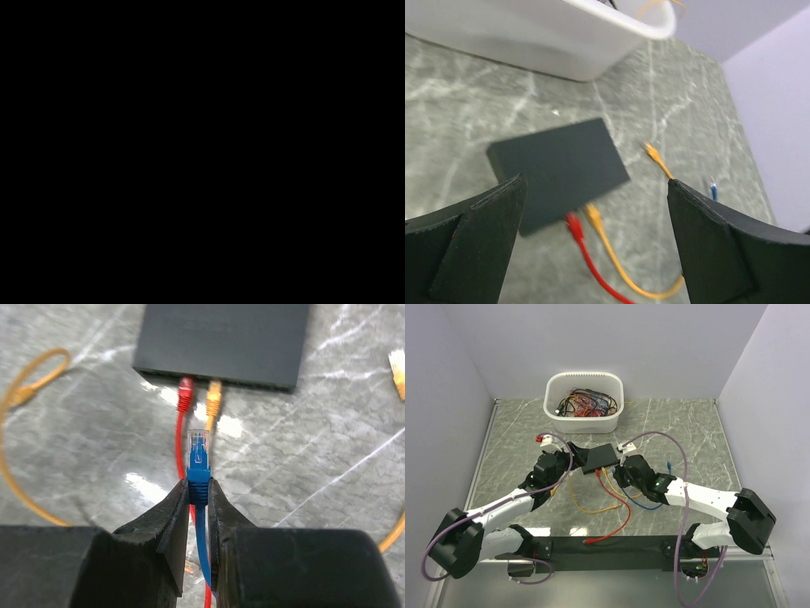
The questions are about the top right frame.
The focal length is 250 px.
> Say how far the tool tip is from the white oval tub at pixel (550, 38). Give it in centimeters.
19.5cm away.
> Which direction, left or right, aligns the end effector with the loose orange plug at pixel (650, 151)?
Confirmed: right.
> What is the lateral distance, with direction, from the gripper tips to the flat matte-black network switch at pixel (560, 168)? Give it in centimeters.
My estimate is 4.8cm left.
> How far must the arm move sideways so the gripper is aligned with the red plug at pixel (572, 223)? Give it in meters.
From here, 0.033m left.
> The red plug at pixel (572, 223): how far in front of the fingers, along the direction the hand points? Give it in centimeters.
3.6cm more.
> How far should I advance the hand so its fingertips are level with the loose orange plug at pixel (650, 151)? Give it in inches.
7.4in forward.
